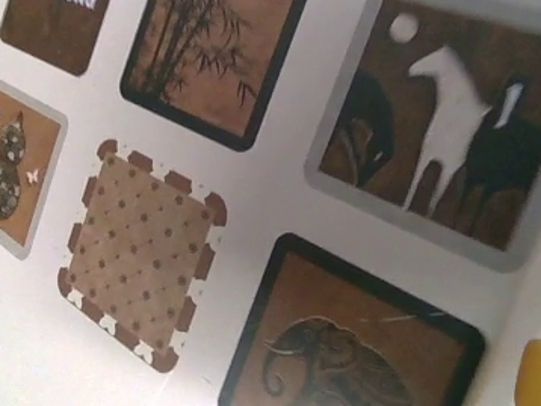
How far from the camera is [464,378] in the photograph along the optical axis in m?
0.095

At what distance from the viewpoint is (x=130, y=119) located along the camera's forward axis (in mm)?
130

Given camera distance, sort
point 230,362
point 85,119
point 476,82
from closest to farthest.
1. point 476,82
2. point 230,362
3. point 85,119

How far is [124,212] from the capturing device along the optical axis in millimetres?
130

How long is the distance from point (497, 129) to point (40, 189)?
0.106m

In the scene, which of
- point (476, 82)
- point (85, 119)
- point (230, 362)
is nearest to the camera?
point (476, 82)

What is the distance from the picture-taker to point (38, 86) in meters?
0.146

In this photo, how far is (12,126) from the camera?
5.96 inches

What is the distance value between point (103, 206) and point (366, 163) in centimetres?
6.3

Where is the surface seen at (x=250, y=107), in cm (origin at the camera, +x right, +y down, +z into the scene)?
(-0.4, -1.8, 11.4)

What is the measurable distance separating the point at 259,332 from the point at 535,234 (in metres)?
0.051

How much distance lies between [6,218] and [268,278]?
79 mm

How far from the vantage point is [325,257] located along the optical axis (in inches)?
4.16

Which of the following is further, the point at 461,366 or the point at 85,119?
the point at 85,119

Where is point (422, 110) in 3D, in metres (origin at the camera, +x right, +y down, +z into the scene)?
(0.025, -0.015, 0.098)

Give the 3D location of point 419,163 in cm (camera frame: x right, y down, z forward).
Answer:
(2.4, -0.7, 9.8)

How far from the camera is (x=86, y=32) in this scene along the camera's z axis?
0.138m

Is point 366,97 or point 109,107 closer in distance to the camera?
point 366,97

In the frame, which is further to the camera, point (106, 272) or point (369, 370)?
point (106, 272)

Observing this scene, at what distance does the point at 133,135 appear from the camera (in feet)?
0.423

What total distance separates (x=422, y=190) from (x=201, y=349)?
0.174 feet

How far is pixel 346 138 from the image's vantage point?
104mm
